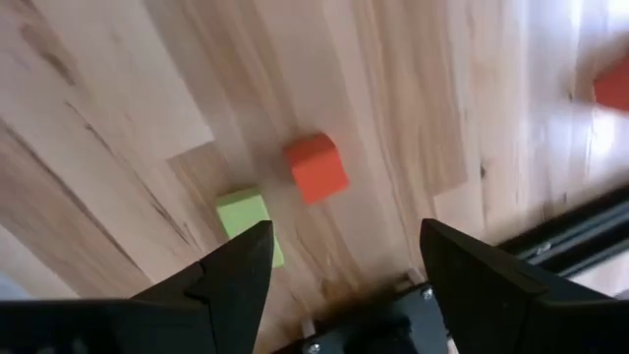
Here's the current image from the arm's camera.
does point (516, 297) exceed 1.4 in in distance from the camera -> Yes.
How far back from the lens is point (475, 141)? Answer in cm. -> Around 24.9 cm.
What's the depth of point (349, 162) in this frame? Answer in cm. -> It's roughly 22.8 cm from the lens.
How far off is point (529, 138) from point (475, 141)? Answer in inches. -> They're about 2.1 in apart.
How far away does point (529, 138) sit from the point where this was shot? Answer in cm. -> Around 26.3 cm.
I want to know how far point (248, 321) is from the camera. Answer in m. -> 0.081 m from the camera.
